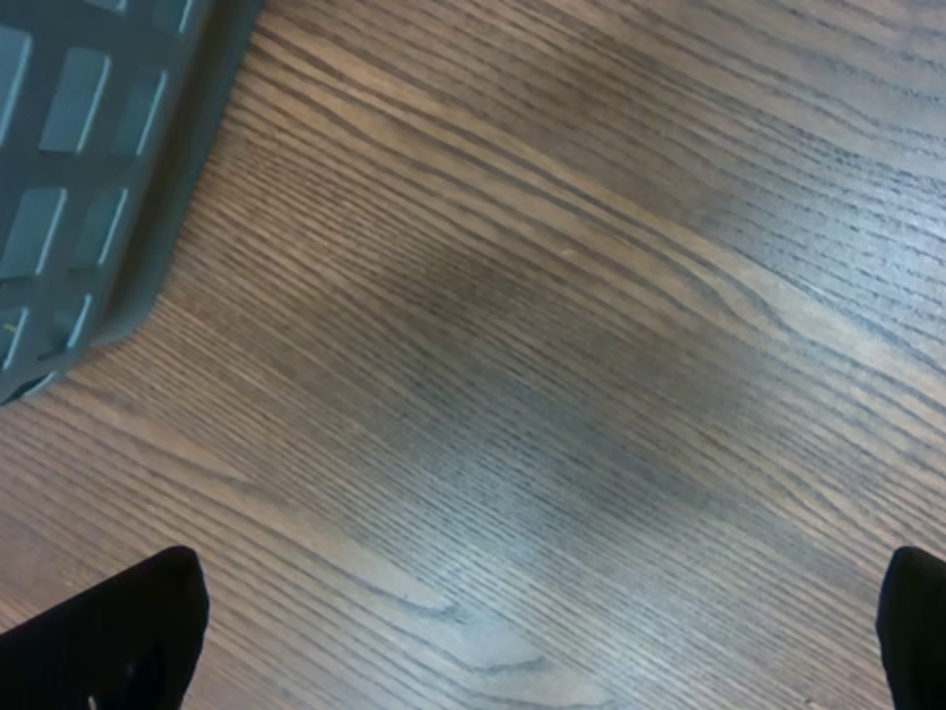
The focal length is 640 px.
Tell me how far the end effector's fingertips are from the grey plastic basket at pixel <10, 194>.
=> 155 mm
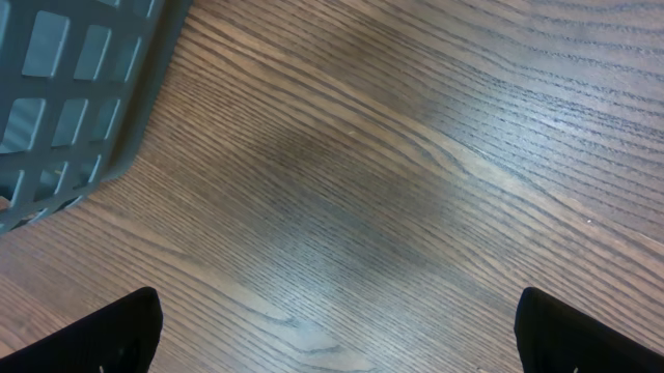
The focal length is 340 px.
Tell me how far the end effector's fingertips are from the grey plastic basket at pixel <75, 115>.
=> 182 mm
